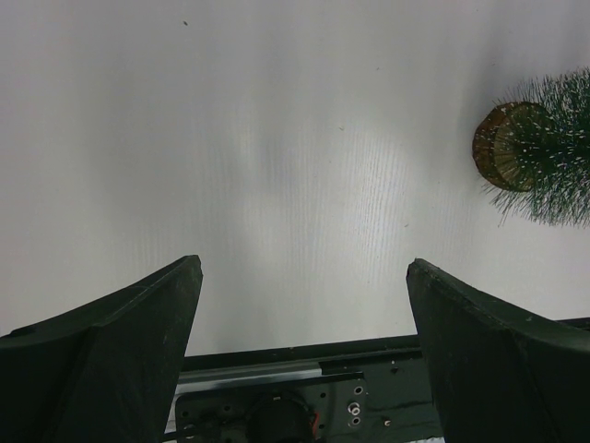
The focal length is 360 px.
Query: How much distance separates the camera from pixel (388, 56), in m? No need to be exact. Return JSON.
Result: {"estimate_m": 0.32}
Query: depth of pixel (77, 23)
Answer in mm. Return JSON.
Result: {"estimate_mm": 261}
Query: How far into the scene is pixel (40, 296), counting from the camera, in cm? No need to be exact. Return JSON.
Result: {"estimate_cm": 30}
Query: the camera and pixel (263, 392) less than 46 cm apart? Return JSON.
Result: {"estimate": true}
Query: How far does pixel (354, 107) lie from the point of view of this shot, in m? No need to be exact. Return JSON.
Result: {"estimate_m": 0.32}
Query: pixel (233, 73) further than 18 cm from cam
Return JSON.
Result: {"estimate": true}
